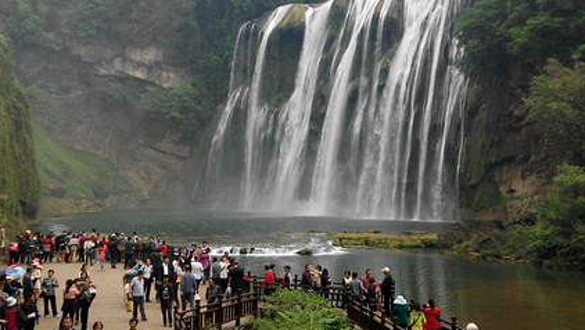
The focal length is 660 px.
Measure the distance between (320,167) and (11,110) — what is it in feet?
91.9

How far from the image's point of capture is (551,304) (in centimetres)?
2210

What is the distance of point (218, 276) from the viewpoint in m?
19.8

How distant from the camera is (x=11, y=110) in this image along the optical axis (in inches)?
1887

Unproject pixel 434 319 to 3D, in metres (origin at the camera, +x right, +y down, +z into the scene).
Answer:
(3.02, 3.26, 14.23)

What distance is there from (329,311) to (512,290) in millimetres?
12781

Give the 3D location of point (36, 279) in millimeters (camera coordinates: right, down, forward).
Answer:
(-6794, 3021, 17990)

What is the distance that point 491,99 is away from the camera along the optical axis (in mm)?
45512

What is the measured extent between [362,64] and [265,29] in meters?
20.7

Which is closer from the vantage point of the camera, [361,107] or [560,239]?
[560,239]

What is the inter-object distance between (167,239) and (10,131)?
1346 cm

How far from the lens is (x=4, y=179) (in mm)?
38264

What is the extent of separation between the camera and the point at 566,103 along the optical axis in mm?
33788

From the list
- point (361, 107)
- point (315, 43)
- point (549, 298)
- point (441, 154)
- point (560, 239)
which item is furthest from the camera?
point (315, 43)

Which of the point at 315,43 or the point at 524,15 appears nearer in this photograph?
the point at 524,15

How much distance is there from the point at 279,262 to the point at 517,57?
22.1 metres

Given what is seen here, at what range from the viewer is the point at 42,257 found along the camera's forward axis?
29135 mm

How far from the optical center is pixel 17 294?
49.4 ft

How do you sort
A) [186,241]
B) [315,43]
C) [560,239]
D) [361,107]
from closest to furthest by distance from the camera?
[560,239] → [186,241] → [361,107] → [315,43]

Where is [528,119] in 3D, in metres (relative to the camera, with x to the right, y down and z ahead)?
(13.36, -2.56, 37.10)

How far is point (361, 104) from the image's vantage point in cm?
5945

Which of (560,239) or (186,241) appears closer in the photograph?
(560,239)

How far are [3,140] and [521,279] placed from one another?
31.2 meters
